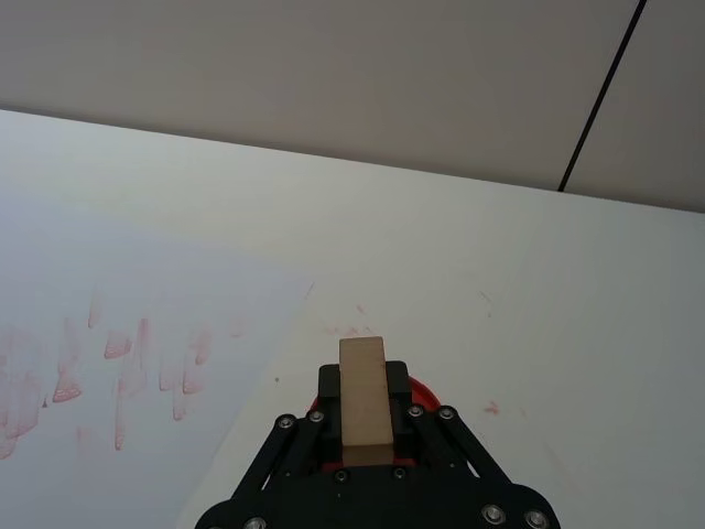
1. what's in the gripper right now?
A light brown wooden block
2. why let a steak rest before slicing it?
Resting helps the meat hold onto its juices when it's cut.
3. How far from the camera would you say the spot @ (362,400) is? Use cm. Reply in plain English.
About 14.7 cm.
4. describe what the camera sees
A black gripper holds a wooden piece above a white surface with a red-smudged white sheet on the left, and a pale wall or panel with a dark line lies beyond.
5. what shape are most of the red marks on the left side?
They're mostly elongated vertical smears.
